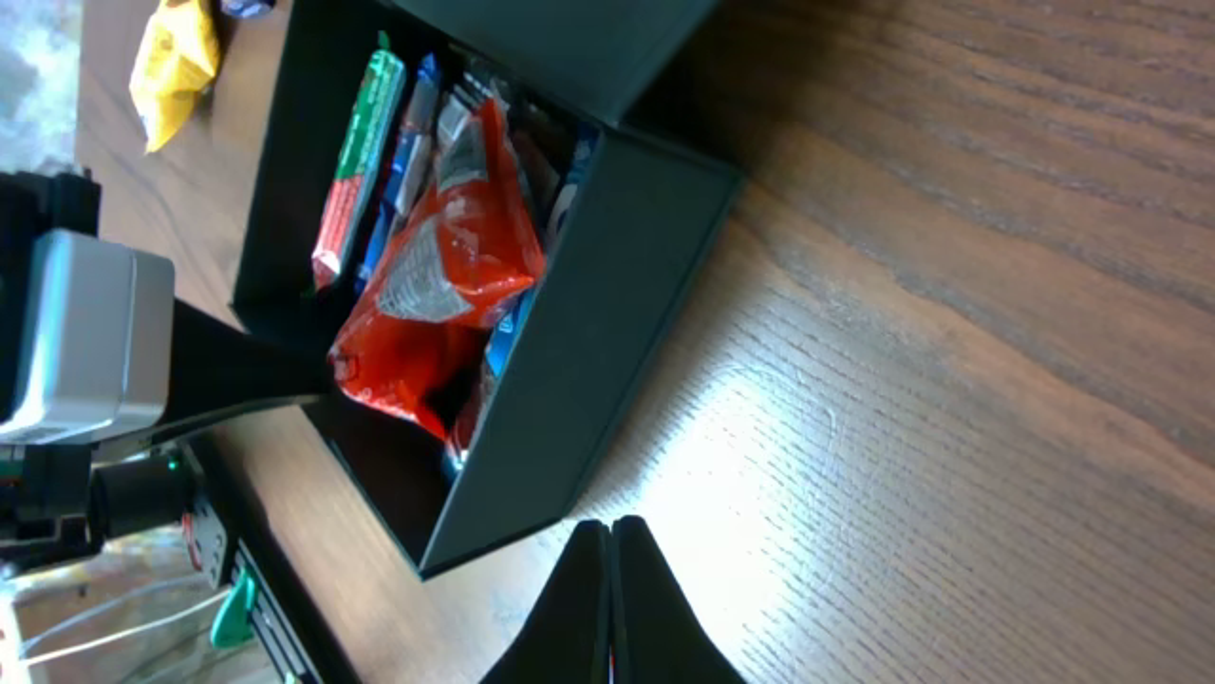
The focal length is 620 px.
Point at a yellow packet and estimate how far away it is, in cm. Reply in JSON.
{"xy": [175, 69], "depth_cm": 49.6}
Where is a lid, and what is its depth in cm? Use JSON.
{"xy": [589, 48], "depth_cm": 17.1}
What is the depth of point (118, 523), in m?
0.496
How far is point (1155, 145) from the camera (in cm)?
15.6
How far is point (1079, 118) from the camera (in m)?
0.165
